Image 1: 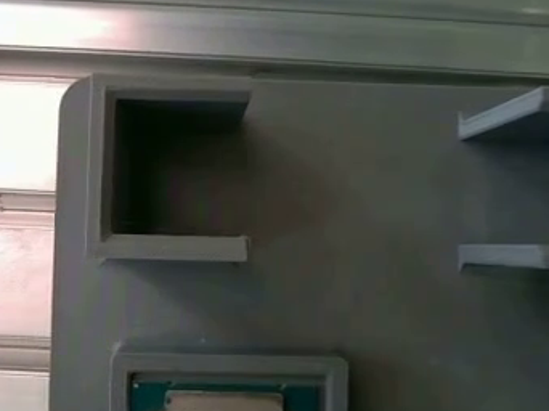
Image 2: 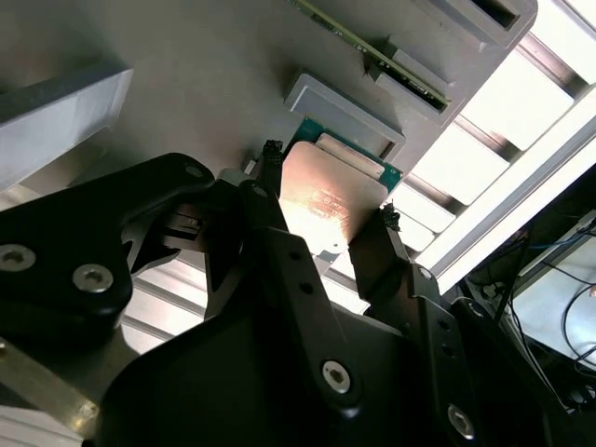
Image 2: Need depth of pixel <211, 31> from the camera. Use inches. About 6.3 inches from the camera.
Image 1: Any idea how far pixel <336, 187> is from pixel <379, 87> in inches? I get 1.2 inches.
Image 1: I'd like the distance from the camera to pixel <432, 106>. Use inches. Roughly 7.0 inches from the viewpoint.
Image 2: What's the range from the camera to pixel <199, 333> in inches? Estimated at 2.7 inches.
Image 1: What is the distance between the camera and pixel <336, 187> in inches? Maybe 6.8 inches.
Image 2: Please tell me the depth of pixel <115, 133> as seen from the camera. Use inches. It's roughly 7.4 inches from the lens.
